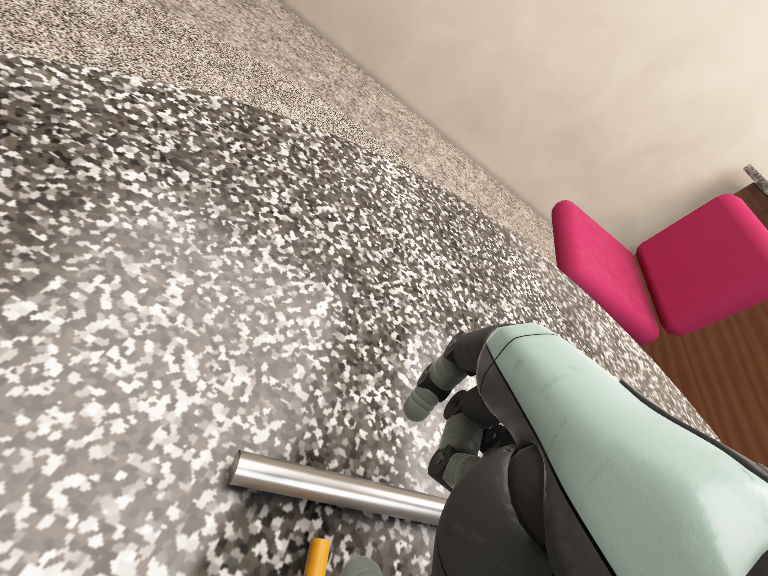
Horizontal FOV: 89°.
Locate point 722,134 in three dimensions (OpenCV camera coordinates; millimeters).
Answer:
(1889, -856, 2186)

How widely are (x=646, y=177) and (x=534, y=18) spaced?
1.171 metres

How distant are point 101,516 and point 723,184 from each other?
10.325ft

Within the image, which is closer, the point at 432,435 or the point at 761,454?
the point at 432,435

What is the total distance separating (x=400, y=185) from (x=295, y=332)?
244 millimetres

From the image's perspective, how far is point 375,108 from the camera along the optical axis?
7.405ft

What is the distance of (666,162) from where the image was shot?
2348 mm

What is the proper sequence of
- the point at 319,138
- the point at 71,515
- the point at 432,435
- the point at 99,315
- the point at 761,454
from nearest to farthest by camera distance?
the point at 71,515
the point at 99,315
the point at 432,435
the point at 319,138
the point at 761,454

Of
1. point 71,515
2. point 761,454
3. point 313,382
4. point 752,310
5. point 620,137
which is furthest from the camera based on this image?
point 620,137

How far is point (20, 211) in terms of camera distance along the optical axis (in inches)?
8.27

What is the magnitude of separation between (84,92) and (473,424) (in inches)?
13.13

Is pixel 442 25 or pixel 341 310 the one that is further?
pixel 442 25

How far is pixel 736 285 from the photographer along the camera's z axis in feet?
3.866

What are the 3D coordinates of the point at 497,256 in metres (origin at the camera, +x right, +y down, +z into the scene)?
(0.139, -0.039, 0.479)

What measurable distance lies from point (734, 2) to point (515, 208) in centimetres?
135.6

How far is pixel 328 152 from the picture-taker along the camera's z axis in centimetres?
40.0

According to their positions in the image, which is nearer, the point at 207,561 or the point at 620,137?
the point at 207,561

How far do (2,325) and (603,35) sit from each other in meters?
2.639

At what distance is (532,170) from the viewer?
2580mm

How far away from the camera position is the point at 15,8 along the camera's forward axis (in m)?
1.232

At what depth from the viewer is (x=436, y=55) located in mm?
2292

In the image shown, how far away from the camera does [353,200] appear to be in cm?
37.9

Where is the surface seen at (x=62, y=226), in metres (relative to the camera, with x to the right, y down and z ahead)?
(-0.179, -0.034, 0.218)
